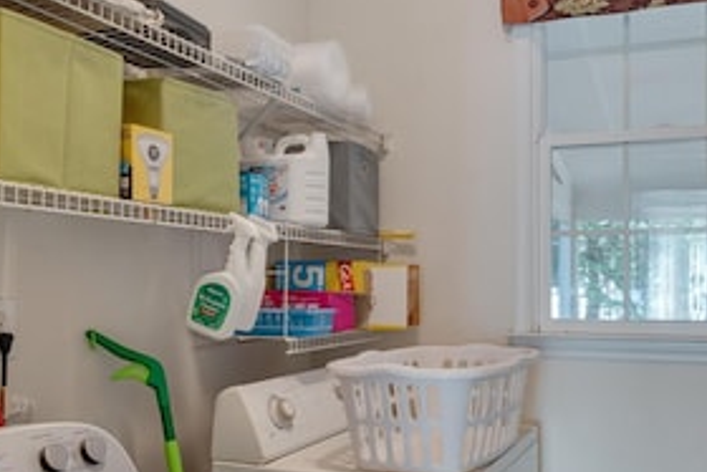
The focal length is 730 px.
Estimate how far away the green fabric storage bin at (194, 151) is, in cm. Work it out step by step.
Opposite edges: (181, 80), (181, 206)
Actual size ~ 26.4 cm
Apparent size = 206 - 80 = 126 px
Distance = focal length * actual size / apparent size = 730 * 26.4 / 126 = 153.0 cm
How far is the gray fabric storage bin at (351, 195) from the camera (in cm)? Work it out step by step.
Opposite edges: (354, 141), (353, 235)
Actual size ~ 28.2 cm
Apparent size = sqrt((354 - 353)**2 + (235 - 141)**2) = 94 px
Distance = focal length * actual size / apparent size = 730 * 28.2 / 94 = 219.0 cm
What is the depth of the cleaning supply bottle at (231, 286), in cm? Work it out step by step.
Opposite edges: (253, 216), (213, 339)
Actual size ~ 29.1 cm
Apparent size = sqrt((253 - 213)**2 + (339 - 216)**2) = 129 px
Distance = focal length * actual size / apparent size = 730 * 29.1 / 129 = 164.7 cm
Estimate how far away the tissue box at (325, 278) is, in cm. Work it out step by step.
Opposite edges: (268, 275), (368, 277)
Actual size ~ 28.3 cm
Apparent size = sqrt((368 - 268)**2 + (277 - 275)**2) = 100 px
Distance = focal length * actual size / apparent size = 730 * 28.3 / 100 = 206.6 cm
